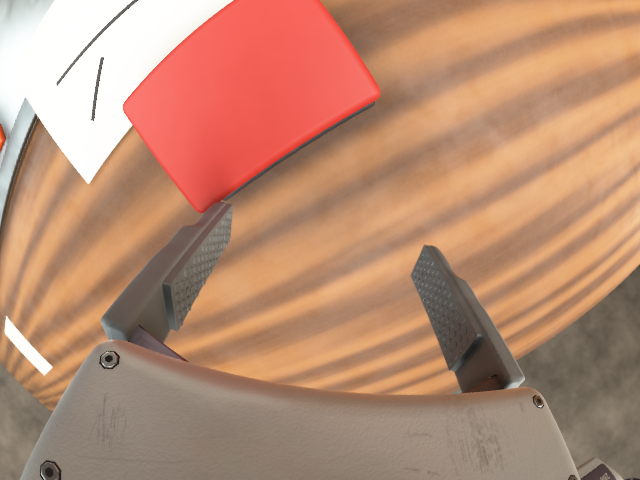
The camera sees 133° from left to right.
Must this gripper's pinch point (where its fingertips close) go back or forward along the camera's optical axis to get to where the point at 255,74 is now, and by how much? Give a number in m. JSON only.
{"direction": "back", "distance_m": 0.035}

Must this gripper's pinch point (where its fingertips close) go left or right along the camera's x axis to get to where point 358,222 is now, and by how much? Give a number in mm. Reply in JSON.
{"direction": "right", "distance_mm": 23}

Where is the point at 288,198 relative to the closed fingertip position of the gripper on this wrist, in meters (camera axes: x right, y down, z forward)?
(-0.026, -0.030, 0.039)

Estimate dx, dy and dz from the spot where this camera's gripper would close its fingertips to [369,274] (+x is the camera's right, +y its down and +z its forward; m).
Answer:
(0.035, 0.026, 0.068)

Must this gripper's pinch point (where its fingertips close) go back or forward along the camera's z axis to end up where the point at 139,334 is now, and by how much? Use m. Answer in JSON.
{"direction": "back", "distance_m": 0.087}

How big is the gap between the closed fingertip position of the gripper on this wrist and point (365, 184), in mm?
58

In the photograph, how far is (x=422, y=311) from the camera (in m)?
0.23

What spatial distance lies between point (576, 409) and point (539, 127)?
169.3cm

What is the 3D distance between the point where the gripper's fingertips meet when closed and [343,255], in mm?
62

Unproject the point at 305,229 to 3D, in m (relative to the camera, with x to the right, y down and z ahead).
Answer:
(-0.010, -0.008, 0.196)

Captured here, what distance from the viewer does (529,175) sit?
0.560 ft

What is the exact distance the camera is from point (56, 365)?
1.149 feet

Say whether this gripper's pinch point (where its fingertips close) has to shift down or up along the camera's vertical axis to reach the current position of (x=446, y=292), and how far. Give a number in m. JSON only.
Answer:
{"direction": "down", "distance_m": 0.022}

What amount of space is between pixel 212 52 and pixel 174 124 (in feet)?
0.14

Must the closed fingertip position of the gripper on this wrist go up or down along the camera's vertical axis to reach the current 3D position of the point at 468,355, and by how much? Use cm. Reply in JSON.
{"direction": "down", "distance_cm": 4.4}

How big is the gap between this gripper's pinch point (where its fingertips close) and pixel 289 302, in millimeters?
102

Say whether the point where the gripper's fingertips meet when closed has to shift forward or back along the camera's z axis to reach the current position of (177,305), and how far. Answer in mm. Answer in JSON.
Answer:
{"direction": "back", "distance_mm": 65}

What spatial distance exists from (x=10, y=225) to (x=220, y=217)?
1.220 feet

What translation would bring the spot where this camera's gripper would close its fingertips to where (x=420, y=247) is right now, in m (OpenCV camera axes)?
(0.073, 0.004, 0.056)

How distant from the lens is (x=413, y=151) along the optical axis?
6.63 inches
